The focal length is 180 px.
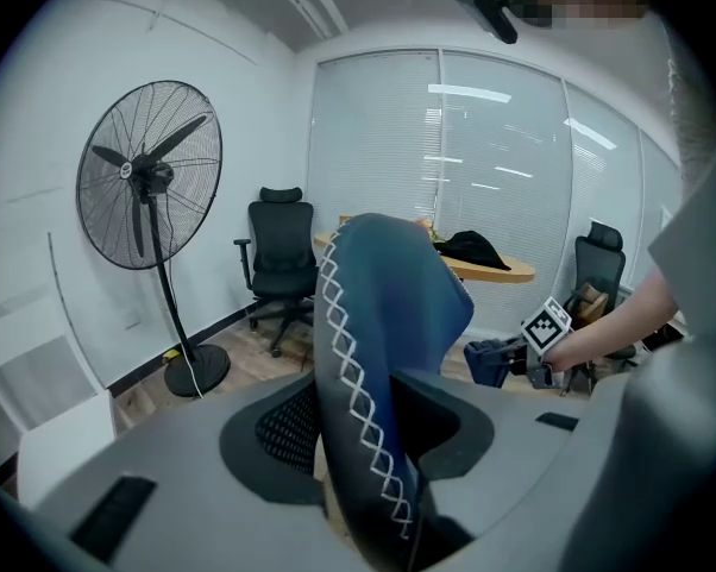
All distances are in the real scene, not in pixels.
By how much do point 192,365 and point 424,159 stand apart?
1961 mm

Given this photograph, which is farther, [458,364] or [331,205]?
[331,205]

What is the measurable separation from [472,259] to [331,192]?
1.251 meters

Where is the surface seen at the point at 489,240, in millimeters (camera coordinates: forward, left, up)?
(1107, -943, 319)

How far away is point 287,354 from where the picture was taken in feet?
3.375

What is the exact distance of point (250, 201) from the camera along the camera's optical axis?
1160 mm

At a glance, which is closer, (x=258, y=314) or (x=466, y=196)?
(x=466, y=196)

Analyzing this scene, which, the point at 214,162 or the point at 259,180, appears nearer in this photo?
the point at 214,162

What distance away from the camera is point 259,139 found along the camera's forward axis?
39.50 inches

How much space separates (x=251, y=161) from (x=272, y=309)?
121.3 cm

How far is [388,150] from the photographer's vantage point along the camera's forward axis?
1.111 metres

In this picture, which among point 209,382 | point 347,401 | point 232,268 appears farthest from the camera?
point 232,268

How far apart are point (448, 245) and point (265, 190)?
137.5 cm

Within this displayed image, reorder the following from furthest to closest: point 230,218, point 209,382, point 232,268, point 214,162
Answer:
point 232,268
point 230,218
point 209,382
point 214,162

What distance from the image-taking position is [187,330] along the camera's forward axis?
34.55 inches

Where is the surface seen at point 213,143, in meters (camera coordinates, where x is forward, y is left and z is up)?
(0.410, 0.497, 0.496)

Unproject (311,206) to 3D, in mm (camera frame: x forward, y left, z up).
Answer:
(1384, 388, 665)

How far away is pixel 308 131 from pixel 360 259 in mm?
1766

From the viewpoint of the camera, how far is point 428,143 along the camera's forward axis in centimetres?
101.5

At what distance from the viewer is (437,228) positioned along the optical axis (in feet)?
3.943

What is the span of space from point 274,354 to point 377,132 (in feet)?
5.582

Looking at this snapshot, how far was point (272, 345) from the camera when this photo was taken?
102.5cm

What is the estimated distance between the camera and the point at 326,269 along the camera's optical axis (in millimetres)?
95
